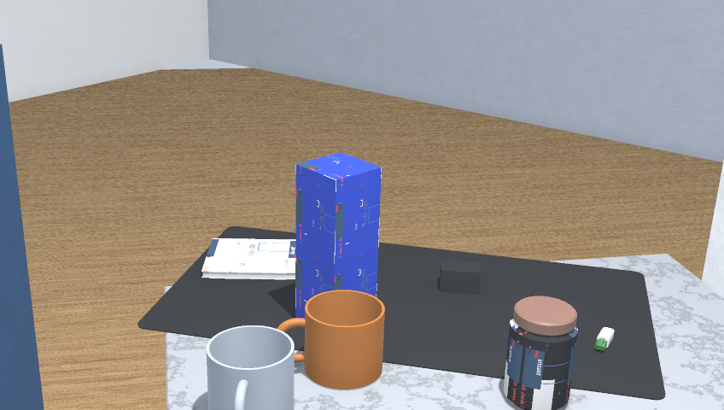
Question: Who is nearer to the camera, the book @ (x=250, y=259) or the mug @ (x=340, y=345)?
Answer: the mug

Question: Please estimate how far the jar @ (x=540, y=354) lies from the surface at (x=527, y=341).
Answer: approximately 1.9 cm

Question: Along the viewing direction, how far away is the surface at (x=527, y=341)?
Answer: approximately 95.0 cm

Question: Where along the depth axis is the box @ (x=336, y=226), counting from the camera?
Answer: approximately 105.7 cm

Question: From the mug @ (x=340, y=345), how far is the surface at (x=533, y=330)?
Answer: approximately 21.1 cm

Question: The jar @ (x=540, y=354) — depth?
Answer: approximately 94.8 cm

Question: Is the surface at (x=510, y=343) or is the surface at (x=648, y=337) the farther one from the camera?
Answer: the surface at (x=648, y=337)

